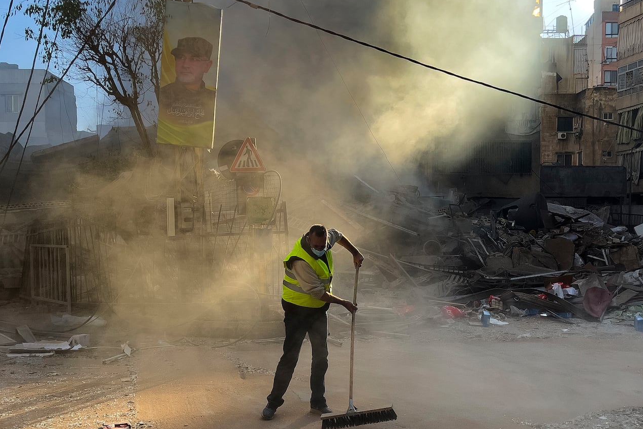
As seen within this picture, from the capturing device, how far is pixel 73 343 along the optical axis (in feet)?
22.8

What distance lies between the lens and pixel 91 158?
1942cm

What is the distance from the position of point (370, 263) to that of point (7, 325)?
8372 millimetres

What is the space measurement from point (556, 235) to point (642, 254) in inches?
83.6

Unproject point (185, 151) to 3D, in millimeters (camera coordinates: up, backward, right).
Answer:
(952, -8869, -2061)

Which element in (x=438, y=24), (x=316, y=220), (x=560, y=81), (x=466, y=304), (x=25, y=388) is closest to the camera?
(x=25, y=388)

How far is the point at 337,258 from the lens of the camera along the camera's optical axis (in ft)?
46.0

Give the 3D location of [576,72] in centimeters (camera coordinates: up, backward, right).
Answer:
(1254, -5352, 2244)

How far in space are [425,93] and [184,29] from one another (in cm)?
1713

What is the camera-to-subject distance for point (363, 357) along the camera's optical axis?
6995 mm

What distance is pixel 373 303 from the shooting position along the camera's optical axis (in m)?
11.0

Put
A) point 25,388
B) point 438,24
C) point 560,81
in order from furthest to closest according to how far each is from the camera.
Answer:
point 560,81, point 438,24, point 25,388

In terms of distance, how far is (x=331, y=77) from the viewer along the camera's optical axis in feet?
73.7

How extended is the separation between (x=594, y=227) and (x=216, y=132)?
521 inches

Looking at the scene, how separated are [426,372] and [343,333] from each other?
2233 mm

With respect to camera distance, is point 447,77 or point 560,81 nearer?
point 447,77

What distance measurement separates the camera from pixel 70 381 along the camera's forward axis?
5.63 m

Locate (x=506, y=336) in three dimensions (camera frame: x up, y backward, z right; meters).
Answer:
(-1.75, -8.60, 2.65)

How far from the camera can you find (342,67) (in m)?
22.4

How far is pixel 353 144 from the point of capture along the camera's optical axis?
2303cm

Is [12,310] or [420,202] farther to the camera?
[420,202]

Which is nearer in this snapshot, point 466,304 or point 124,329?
point 124,329

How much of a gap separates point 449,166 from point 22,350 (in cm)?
2546
